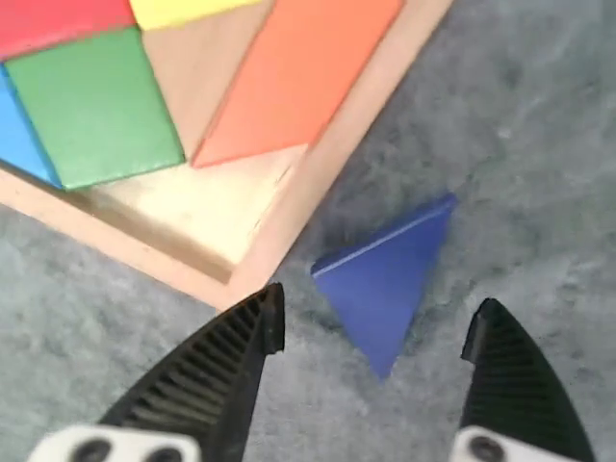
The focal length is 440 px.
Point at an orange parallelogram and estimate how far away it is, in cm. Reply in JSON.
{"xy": [290, 78], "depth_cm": 11.5}
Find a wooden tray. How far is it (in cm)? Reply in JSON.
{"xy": [366, 96], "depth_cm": 11.5}
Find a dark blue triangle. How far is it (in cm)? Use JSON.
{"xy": [385, 274], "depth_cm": 14.0}
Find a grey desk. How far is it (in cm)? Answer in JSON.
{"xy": [539, 144], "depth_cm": 13.1}
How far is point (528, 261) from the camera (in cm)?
14.6
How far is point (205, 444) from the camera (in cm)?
7.6
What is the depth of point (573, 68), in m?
0.123
